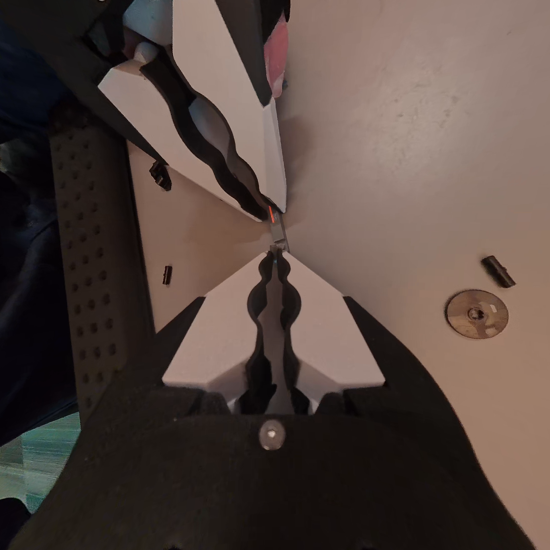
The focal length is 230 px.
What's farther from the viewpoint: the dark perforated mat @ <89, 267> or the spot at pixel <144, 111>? the dark perforated mat @ <89, 267>
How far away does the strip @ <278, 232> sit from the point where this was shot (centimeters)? 15.7 cm
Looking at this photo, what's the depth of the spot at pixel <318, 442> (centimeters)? 4.8 cm
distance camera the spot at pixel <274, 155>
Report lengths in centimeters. 12.0 cm
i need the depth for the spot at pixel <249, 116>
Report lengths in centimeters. 10.4 cm
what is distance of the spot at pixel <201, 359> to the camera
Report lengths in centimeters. 6.9 cm
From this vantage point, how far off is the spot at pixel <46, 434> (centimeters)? 156.8 cm
